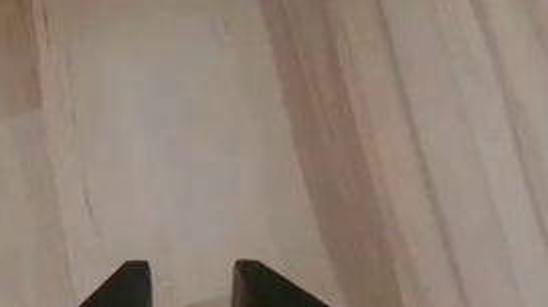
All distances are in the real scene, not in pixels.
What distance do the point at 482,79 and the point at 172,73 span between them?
0.443 feet

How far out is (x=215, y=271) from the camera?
0.289m

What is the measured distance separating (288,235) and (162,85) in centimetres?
8.9

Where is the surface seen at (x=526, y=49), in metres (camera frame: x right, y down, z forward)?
(0.106, -0.044, 0.310)

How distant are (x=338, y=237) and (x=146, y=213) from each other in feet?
0.279

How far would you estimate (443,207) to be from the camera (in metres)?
0.297

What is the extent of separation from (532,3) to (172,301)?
0.670 ft

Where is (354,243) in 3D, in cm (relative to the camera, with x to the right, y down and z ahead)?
(3.3, 3.9, 29.3)

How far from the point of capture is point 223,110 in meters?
0.302

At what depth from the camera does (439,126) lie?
30.3 cm

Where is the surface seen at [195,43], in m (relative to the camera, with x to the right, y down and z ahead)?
(-0.038, -0.052, 0.308)

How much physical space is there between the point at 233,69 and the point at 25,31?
10.5 centimetres

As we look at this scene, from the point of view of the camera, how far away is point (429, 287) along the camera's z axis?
0.291 metres

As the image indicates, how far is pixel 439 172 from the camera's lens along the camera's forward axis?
0.299 m

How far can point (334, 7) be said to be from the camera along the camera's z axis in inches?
12.28

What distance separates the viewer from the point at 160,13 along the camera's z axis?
1.018 ft

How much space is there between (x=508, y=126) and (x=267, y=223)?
10.9cm

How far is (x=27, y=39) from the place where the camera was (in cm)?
30.7
